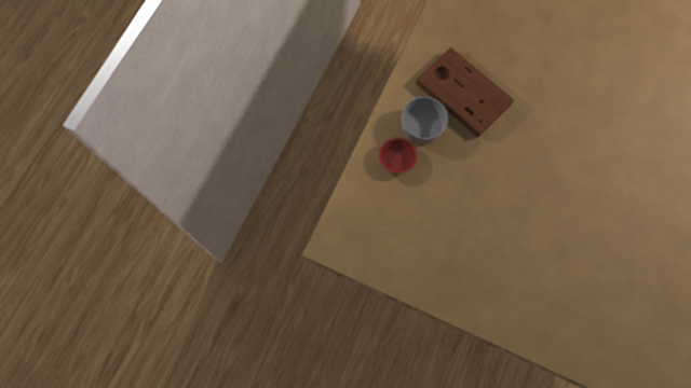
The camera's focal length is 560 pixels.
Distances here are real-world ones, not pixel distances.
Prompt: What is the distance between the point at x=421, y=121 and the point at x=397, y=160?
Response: Around 10 cm

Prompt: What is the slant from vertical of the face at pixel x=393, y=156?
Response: Around 89 degrees

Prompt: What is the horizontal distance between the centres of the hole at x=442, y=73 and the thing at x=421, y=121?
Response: Around 12 cm

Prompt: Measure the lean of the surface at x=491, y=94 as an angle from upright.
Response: Around 90 degrees

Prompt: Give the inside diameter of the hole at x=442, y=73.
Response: Around 3 cm

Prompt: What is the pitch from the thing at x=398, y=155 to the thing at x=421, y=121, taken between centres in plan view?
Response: Around 9 cm

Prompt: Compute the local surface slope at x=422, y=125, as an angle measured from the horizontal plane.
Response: Around 0 degrees

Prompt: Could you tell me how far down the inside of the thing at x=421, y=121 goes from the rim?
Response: Around 4 cm

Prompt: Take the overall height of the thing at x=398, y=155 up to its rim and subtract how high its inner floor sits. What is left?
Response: Around 2 cm

